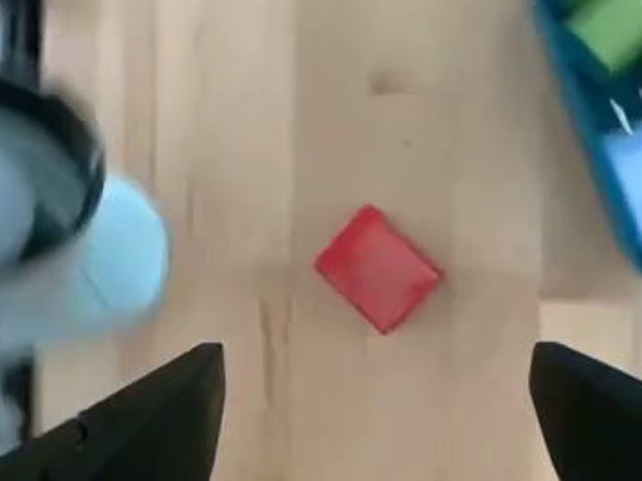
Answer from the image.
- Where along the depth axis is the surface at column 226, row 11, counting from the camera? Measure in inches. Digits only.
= 14.2
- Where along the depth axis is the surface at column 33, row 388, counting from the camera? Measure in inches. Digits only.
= 15.2
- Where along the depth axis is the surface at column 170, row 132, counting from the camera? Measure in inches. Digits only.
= 14.4
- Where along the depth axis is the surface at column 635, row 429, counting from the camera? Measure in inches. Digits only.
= 2.9
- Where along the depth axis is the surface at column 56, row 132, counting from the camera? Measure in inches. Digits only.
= 10.1
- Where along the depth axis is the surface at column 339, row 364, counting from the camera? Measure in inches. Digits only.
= 12.8
